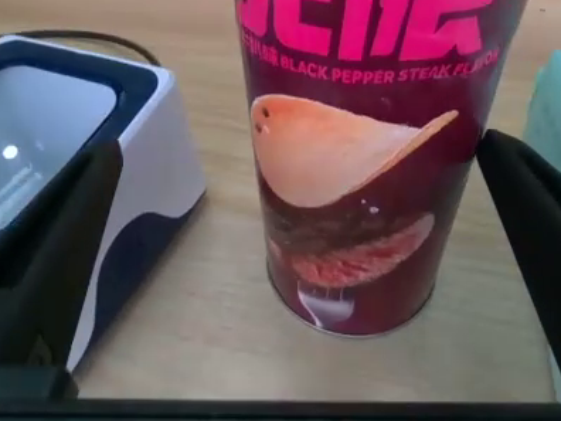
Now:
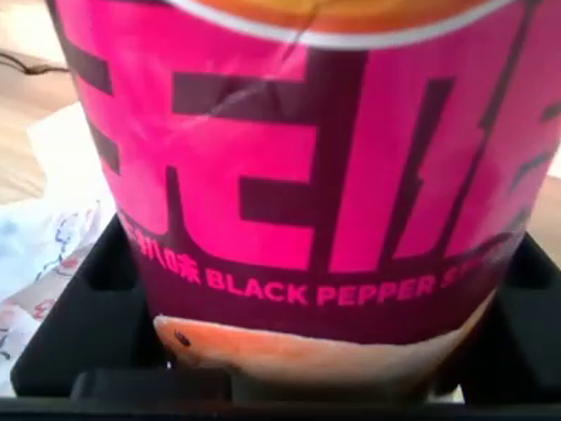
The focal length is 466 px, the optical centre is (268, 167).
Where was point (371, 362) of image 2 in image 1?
moved
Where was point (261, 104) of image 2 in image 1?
moved
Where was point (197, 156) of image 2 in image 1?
moved
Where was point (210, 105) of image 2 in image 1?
moved
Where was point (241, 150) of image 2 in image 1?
moved
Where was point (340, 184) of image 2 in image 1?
moved
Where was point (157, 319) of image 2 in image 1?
on the gripper
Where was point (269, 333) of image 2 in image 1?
moved
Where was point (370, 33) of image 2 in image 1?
moved
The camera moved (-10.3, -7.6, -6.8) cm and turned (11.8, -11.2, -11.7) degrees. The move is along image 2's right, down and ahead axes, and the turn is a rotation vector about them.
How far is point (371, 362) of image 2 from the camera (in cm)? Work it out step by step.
In image 1: it moved, so can't triangulate
Depth: about 6.8 cm
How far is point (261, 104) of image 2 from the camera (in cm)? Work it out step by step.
In image 1: it moved, so can't triangulate
Depth: about 4.9 cm
